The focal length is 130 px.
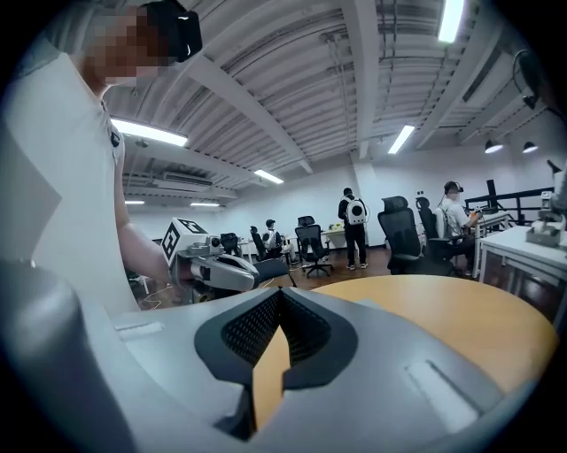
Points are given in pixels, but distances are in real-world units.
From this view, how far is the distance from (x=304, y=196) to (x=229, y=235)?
285.7cm

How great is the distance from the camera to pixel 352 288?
1.912 feet

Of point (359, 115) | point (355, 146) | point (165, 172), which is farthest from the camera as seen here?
point (355, 146)

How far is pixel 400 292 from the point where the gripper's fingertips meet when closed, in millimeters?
639

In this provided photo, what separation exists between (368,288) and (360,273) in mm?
2098

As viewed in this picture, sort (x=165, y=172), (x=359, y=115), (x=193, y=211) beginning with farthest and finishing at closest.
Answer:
(x=193, y=211) > (x=165, y=172) > (x=359, y=115)

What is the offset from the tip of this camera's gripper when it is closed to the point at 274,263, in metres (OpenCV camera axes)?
(-0.079, 0.353, 1.286)

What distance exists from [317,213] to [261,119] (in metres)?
3.198

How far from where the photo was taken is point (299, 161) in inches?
143.25

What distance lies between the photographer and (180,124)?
167.3 centimetres

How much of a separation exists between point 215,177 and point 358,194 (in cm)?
469.4

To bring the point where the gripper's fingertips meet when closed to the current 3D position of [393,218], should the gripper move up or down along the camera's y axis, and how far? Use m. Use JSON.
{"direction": "up", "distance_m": 0.126}

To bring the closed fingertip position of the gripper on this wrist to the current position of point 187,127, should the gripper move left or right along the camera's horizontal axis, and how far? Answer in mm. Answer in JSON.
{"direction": "left", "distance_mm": 1706}

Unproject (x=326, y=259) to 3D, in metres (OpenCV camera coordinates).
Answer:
(1.077, 0.849, 3.138)

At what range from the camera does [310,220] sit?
268.8 cm

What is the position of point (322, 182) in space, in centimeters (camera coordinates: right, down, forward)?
(135.9, -141.6, 429.0)

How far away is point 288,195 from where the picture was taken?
4.689 metres

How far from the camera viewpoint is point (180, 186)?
11.452ft

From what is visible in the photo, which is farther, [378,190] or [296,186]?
[296,186]

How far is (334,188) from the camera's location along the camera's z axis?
4.166 meters

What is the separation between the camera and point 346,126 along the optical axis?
8.720 feet

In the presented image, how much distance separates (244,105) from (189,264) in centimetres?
220.5

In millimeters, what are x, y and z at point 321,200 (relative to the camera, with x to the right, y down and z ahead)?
(1284, -813, 4314)

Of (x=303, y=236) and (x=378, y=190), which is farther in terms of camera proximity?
(x=378, y=190)

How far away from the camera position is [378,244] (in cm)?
355.5

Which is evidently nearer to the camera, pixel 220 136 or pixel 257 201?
pixel 220 136

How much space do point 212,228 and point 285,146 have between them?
4.709 metres
